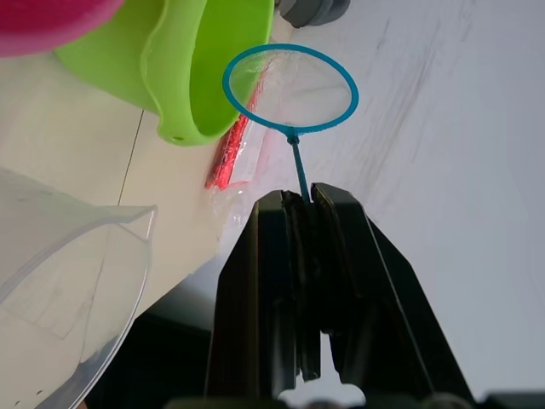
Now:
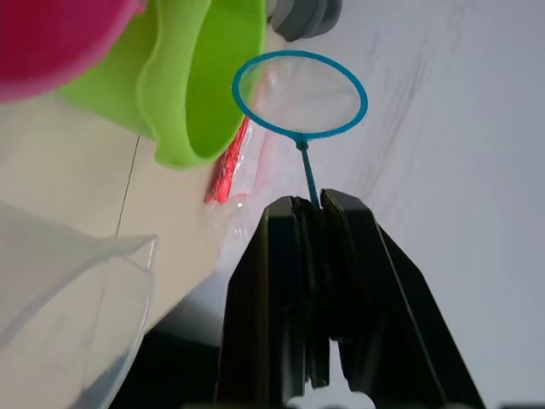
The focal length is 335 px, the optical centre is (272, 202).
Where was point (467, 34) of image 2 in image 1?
[476, 29]
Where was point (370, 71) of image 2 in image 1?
[378, 62]
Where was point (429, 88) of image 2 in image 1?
[436, 82]
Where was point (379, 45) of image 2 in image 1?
[387, 37]
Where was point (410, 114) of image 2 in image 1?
[416, 107]
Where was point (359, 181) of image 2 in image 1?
[362, 172]
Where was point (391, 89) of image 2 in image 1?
[397, 81]
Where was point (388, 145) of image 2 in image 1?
[392, 137]
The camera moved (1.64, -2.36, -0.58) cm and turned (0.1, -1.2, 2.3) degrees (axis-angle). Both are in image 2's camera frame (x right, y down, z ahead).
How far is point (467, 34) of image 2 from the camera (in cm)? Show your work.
Match in image 1: (476, 29)
Lens distortion: small
With the camera's turn undone = (476, 29) rotated by (-0.1, 1.2, -2.3) degrees = (478, 19)
Shift in y = 19 − 34 = -15 px
Pixels from centre = 19 − 202 = -183 px
Depth = (focal length × move down − pixels from centre × move ahead) ÷ shift = (335 × (-2.36) − (-183) × (-0.58)) ÷ (-15) = (-790.6 − 106.14) ÷ (-15) = -896.74 ÷ (-15) = 59.8 cm
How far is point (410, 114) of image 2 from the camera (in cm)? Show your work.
Match in image 1: (416, 107)
Lens distortion: small
With the camera's turn undone = (416, 107) rotated by (-0.1, 1.2, -2.3) degrees = (420, 101)
Shift in y = 101 − 114 = -13 px
Pixels from centre = 101 − 202 = -101 px
Depth = (focal length × move down − pixels from centre × move ahead) ÷ shift = (335 × (-2.36) − (-101) × (-0.58)) ÷ (-13) = (-790.6 − 58.58) ÷ (-13) = -849.18 ÷ (-13) = 65.3 cm
